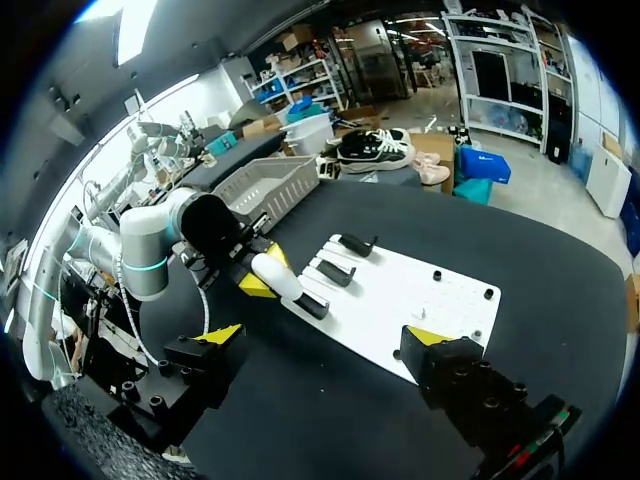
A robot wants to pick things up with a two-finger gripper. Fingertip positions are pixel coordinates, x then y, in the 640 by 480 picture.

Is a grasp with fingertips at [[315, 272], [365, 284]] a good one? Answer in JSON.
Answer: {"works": true}

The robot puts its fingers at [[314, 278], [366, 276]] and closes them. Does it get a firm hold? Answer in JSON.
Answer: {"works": true}

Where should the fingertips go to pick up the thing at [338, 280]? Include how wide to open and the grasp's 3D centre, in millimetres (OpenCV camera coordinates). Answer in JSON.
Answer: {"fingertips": [[331, 289], [346, 267]], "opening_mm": 42, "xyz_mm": [22, 41, 313]}

